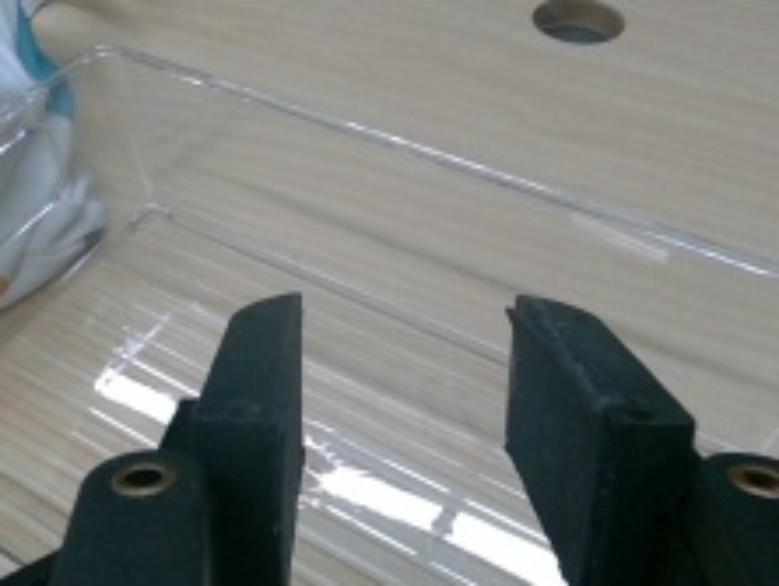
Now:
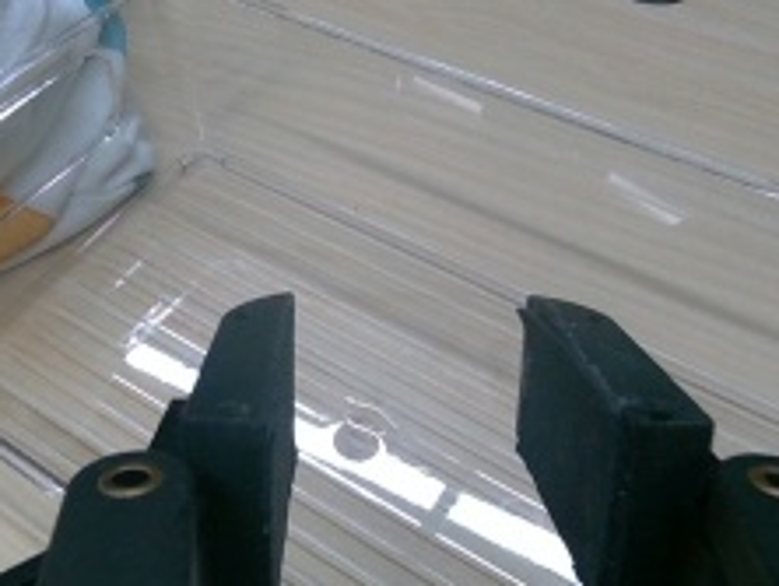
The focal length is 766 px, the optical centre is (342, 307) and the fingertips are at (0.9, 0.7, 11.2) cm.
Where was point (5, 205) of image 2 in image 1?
out of view
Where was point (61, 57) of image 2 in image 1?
[8, 128]
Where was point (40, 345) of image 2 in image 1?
out of view
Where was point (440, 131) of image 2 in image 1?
[377, 177]
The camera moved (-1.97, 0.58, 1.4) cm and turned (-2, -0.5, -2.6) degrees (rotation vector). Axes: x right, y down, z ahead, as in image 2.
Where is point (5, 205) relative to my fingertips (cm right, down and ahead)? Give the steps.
Same point in image 1: out of view, so can't triangulate
Estimated depth ≈ 25.8 cm
Right of the camera = (x - centre x) × depth / focal length = (5 - 342) × 25.8 / 766 = -11.4 cm
Down from the camera = (y - centre y) × depth / focal length = (205 - 307) × 25.8 / 766 = -3.4 cm
Offset = (right, down, depth) - fingertips = (-11.4, -3.4, 25.8) - (0.9, 0.7, 11.2) = (-12.3, -4.1, 14.6) cm
Would the fingertips close on that exact spot? no
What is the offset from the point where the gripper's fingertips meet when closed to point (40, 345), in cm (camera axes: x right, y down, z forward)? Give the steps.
Same point in image 1: out of view, so can't triangulate
Estimated depth ≈ 25.6 cm
Right of the camera = (x - centre x) × depth / focal length = (40 - 342) × 25.6 / 766 = -10.1 cm
Down from the camera = (y - centre y) × depth / focal length = (345 - 307) × 25.6 / 766 = 1.3 cm
Offset = (right, down, depth) - fingertips = (-10.1, 1.3, 25.6) - (0.9, 0.7, 11.2) = (-11.0, 0.6, 14.4) cm
Would the fingertips close on that exact spot? no
